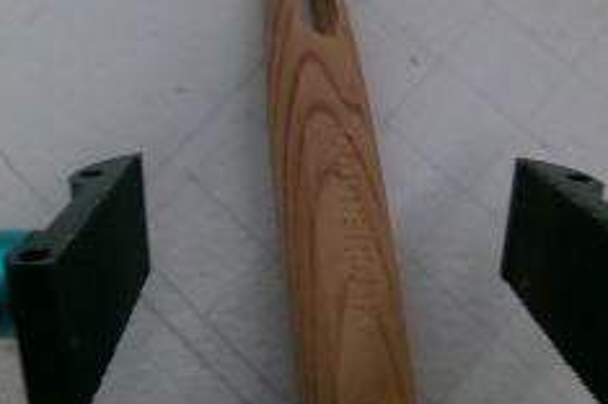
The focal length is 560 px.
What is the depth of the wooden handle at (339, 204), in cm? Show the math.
True size ≈ 2.0 cm
Opposite edges: (278, 212), (384, 199)
Size in the image = √((384 − 278)² + (212 − 199)²) = 107 px
Depth = focal length × true size / size in the image = 560 × 2.0 / 107 = 10.5 cm
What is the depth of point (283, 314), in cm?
11.7
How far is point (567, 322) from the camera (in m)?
0.081
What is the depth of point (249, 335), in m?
0.116
